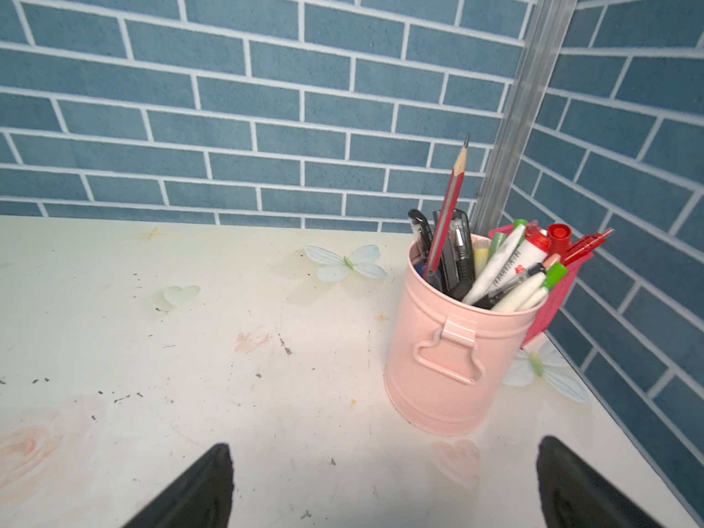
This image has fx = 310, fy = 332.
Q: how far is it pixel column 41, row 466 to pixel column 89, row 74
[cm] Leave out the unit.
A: 39.1
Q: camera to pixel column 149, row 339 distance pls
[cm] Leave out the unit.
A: 28.6
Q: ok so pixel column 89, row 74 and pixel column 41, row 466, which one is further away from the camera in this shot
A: pixel column 89, row 74
